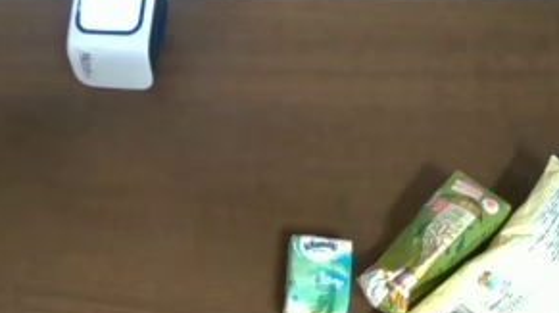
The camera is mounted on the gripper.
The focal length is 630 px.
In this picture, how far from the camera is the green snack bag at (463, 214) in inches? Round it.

20 in.

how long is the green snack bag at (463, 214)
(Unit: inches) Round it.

5 in.

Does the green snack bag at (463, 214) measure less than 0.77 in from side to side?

No.

